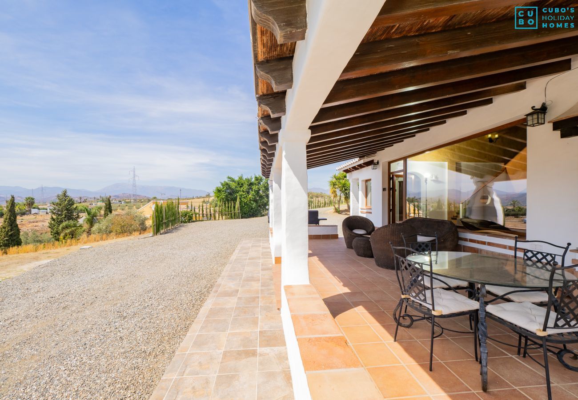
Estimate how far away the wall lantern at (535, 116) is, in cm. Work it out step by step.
Edges: (542, 102), (542, 124)
True size ≈ 27.9 cm
Apparent size = 124 - 102 = 22 px
Focal length ≈ 270 px
Depth = focal length * true size / apparent size = 270 * 27.9 / 22 = 342.4 cm
